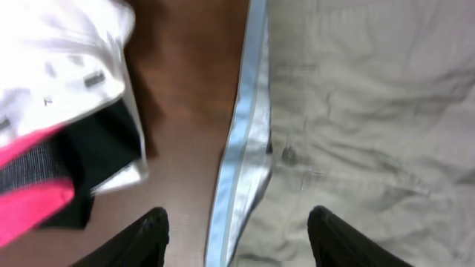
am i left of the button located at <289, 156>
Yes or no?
yes
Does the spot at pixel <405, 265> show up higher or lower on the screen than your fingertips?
lower
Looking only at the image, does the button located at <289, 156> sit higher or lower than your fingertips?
higher
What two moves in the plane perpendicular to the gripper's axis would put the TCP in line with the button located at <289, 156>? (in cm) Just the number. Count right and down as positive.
[5.3, 6.2]
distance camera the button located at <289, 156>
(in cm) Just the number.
25.6
